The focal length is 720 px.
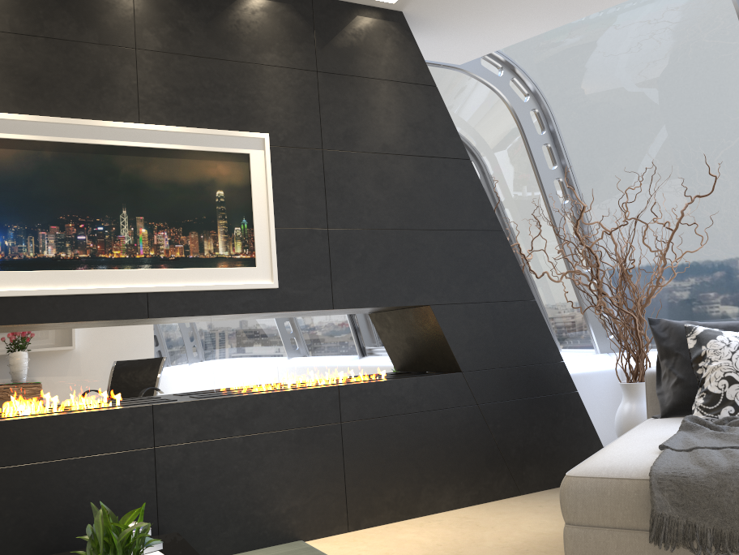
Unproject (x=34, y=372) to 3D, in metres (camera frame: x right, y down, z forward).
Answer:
(-1.61, 0.45, 3.43)

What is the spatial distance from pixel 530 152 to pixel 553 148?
252 millimetres

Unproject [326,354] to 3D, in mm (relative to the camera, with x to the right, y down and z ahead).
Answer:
(-253, 447, 4188)

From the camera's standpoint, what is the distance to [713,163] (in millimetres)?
5289

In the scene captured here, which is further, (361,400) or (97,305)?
(361,400)

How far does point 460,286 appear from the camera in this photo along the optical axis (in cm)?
424

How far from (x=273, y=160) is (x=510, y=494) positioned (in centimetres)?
237

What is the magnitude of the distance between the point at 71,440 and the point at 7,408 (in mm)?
345

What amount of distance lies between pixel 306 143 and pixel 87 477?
1971 mm

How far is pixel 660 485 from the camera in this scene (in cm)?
254

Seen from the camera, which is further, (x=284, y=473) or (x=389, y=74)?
(x=389, y=74)

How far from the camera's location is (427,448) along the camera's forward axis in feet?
13.2

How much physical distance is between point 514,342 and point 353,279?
1.15 metres

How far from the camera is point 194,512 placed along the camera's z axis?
3358mm

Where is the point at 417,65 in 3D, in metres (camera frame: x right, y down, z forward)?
(0.29, -1.26, 4.27)

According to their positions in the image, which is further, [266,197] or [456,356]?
[456,356]

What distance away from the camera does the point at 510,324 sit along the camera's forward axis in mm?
4395

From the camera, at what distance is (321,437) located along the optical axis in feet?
12.2

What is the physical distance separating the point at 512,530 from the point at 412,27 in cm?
299

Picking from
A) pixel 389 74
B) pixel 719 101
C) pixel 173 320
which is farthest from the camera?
pixel 719 101

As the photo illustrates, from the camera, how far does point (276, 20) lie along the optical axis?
385 cm

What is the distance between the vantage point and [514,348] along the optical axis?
4388 mm

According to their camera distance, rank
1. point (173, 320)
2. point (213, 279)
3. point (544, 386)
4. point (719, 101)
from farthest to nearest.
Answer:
point (719, 101)
point (544, 386)
point (173, 320)
point (213, 279)
